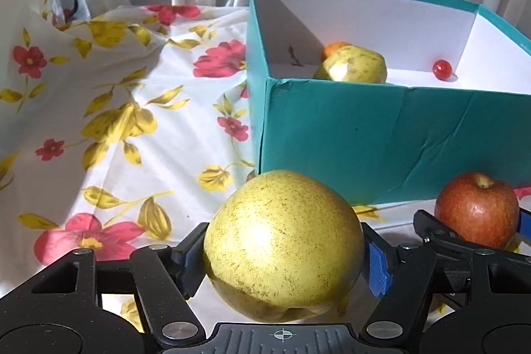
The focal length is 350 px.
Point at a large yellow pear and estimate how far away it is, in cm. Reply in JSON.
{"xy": [283, 247], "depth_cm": 10.1}
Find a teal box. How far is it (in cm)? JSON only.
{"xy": [411, 141], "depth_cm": 20.7}
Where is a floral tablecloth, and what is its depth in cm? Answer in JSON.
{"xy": [48, 127], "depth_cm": 28.6}
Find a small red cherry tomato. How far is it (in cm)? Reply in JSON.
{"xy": [442, 67], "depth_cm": 39.3}
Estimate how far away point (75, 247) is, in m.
0.196
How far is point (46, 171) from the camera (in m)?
0.247
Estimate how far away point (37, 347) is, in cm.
4.6
